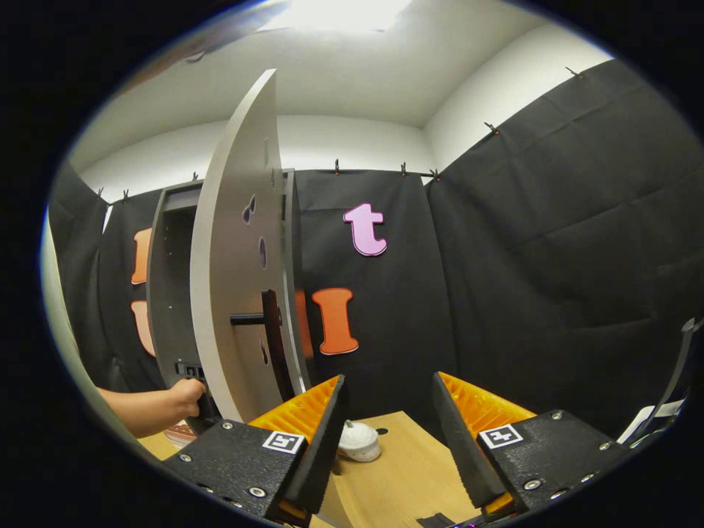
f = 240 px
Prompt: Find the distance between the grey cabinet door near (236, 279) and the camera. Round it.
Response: The depth is 0.18 m.

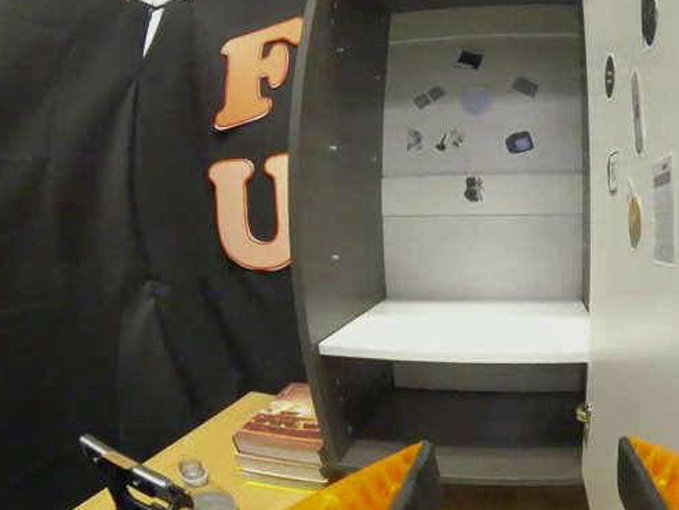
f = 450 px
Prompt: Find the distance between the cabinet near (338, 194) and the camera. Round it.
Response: The depth is 0.64 m.

